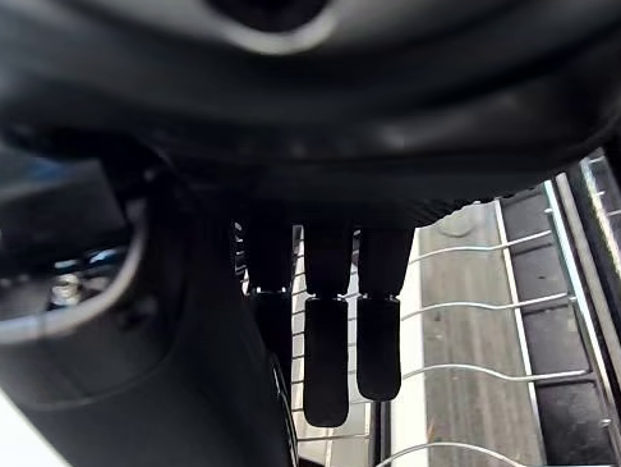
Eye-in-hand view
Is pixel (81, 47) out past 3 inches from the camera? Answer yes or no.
No
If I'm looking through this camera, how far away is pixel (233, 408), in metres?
Pixel (233, 408) sits about 0.067 metres away.
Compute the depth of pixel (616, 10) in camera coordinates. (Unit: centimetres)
The camera is 4.6 centimetres from pixel (616, 10).
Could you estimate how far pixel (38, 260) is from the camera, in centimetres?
Maybe 5.5 centimetres.
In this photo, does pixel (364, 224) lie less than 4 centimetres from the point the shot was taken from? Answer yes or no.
No
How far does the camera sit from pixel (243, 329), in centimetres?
Somewhere near 7.1 centimetres.
